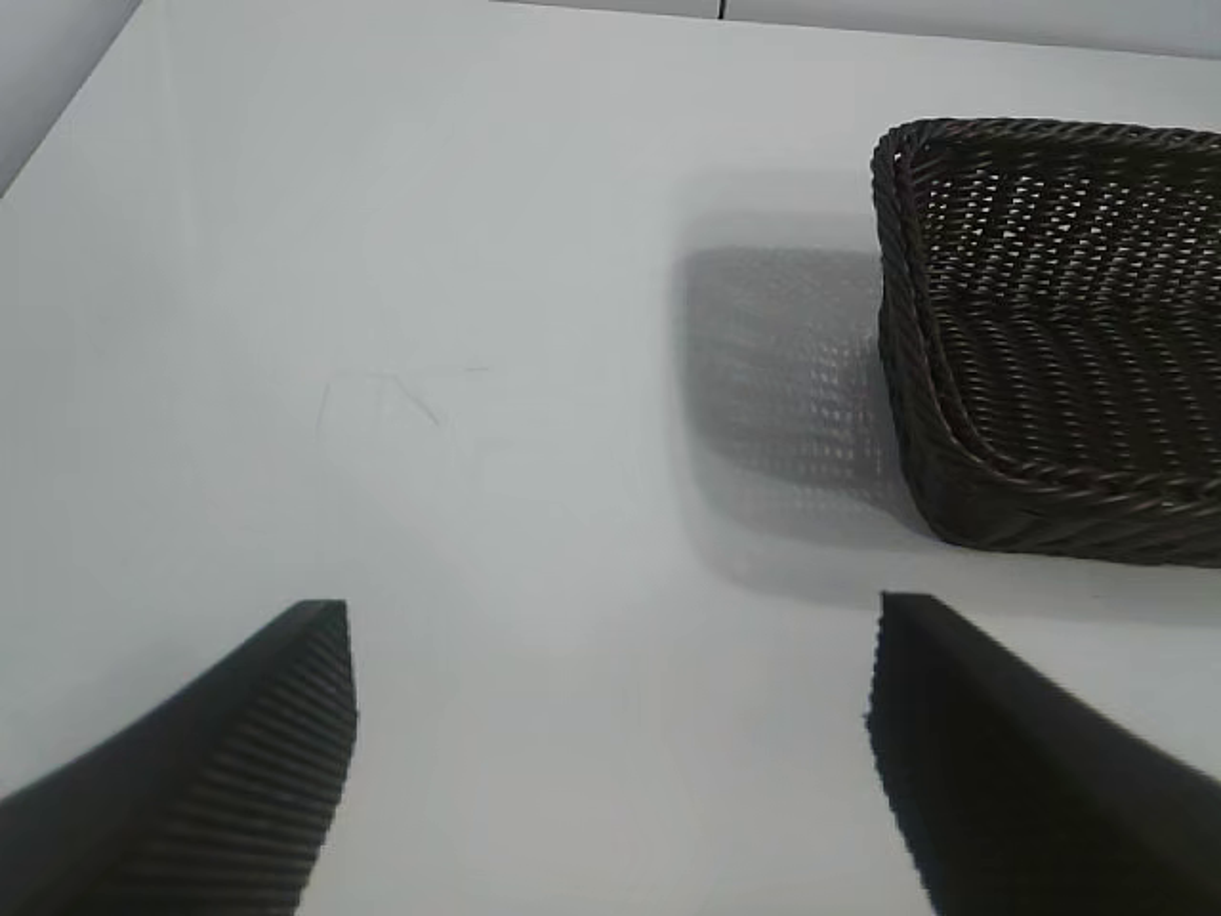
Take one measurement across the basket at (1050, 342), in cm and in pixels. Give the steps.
Physical size ≈ 18.8 cm
Edges: (1046, 121), (1046, 552)
Size in pixels = 552 - 121 = 431 px
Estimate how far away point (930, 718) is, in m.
0.11
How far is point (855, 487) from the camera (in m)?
0.43
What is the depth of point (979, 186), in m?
0.44
